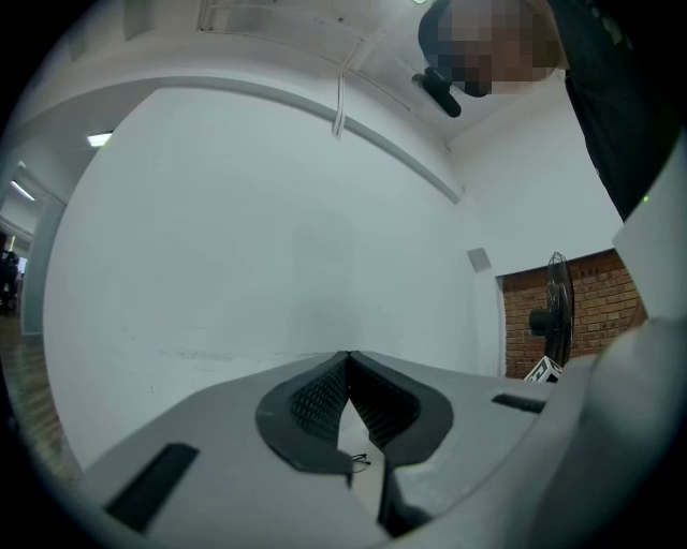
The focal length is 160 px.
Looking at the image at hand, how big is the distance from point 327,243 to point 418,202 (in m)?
0.701

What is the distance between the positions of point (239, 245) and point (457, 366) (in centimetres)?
128.2

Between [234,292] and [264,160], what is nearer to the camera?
[234,292]

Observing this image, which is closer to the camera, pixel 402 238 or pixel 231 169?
pixel 231 169

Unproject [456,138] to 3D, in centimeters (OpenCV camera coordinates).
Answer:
(135.7, -162.8, 137.6)

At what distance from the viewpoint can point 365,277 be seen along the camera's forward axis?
0.585 metres

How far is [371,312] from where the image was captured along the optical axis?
0.569 metres

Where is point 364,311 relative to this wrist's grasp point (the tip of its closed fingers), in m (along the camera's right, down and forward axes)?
(0.063, 0.080, 0.444)

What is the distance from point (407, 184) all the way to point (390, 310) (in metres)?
0.756

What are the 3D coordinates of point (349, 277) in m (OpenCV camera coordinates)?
(0.018, 0.013, 0.550)

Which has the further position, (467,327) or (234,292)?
(467,327)

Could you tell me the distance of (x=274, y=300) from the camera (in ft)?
1.378

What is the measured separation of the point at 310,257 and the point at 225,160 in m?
0.447

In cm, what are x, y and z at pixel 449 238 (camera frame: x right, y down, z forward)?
(74.1, -24.7, 101.5)

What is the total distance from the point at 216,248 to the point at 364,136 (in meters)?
0.945

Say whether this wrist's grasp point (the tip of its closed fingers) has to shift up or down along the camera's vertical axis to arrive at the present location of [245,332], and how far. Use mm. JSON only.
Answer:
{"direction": "down", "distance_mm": 100}

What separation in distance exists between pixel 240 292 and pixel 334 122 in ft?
2.964

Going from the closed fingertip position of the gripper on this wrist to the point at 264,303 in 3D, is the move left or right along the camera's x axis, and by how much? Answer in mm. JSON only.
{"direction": "left", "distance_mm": 221}

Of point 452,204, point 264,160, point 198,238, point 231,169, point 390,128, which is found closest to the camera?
point 198,238

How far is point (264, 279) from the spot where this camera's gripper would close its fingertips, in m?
0.383

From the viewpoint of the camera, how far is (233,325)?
356 mm

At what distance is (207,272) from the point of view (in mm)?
346

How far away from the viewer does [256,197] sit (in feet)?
1.443

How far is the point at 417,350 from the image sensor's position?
2.134ft

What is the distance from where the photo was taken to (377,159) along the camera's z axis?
782 millimetres

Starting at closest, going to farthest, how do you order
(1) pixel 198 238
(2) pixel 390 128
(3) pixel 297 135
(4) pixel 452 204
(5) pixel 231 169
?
(1) pixel 198 238 → (5) pixel 231 169 → (3) pixel 297 135 → (2) pixel 390 128 → (4) pixel 452 204

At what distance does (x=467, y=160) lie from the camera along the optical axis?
128.5 cm
